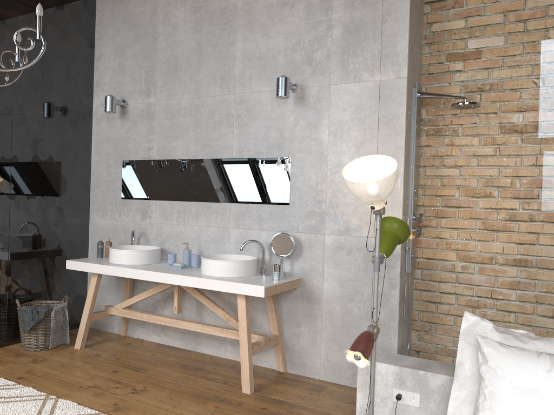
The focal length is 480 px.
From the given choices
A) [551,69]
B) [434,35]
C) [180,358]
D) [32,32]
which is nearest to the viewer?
[551,69]

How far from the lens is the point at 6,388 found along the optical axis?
3244 millimetres

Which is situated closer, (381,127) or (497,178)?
(497,178)

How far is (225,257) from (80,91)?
232 centimetres

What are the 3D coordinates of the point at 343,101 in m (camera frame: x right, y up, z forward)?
(0.50, 0.79, 3.56)

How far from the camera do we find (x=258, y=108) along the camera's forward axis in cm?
392

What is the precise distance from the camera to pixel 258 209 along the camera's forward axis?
3909 mm

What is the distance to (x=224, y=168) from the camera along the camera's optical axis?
4067 mm

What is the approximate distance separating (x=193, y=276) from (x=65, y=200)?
6.26 ft

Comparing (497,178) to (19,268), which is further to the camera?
(19,268)

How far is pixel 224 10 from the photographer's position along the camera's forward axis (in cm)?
409

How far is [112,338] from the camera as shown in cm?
451

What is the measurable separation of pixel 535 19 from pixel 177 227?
3.13 meters

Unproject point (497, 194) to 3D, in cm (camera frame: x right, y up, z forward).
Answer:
(114, 7, 248)

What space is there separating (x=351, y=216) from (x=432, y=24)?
143 cm

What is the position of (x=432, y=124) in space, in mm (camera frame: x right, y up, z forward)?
(855, 460, 2638)

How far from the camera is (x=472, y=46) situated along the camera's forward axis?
254 cm

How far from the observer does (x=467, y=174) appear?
2549 mm

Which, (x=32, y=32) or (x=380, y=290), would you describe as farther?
(x=32, y=32)

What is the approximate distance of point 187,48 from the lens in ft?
14.1

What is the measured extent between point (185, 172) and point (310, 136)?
1.24 metres

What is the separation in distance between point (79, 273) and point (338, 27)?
3388 mm

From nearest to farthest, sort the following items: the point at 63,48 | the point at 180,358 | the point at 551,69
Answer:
1. the point at 551,69
2. the point at 180,358
3. the point at 63,48
